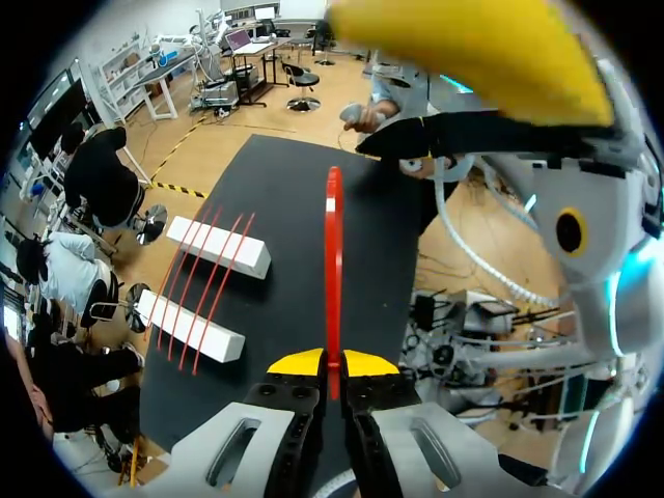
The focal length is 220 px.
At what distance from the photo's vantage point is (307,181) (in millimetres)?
678

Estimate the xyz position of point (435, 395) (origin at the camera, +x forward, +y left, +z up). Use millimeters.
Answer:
(979, -557, -792)

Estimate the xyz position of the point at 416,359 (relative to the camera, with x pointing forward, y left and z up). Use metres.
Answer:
(1.123, -0.461, -0.598)

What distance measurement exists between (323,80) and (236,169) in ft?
8.981

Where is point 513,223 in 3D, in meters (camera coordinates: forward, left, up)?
(1.809, -1.909, 0.362)

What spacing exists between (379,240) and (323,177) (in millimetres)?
277

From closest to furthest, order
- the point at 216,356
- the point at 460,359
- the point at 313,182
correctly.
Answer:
the point at 216,356 < the point at 313,182 < the point at 460,359

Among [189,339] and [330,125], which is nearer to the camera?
[189,339]

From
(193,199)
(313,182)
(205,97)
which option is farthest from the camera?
(205,97)

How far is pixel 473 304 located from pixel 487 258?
80.4cm

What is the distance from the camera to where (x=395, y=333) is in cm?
54.0

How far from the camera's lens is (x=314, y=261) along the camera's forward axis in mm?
584

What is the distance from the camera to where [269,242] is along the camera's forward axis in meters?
0.588

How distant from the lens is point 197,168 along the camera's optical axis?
1577 millimetres

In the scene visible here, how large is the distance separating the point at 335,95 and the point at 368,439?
2.935 meters

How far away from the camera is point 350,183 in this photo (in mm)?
695

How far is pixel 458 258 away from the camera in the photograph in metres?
1.542

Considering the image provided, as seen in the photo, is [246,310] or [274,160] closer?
[246,310]

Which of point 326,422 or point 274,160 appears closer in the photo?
point 326,422

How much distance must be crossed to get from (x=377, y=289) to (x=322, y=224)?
240 mm

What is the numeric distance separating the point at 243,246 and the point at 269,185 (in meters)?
0.285

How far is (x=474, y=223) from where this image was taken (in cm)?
170.4

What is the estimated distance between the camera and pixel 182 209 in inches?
56.03
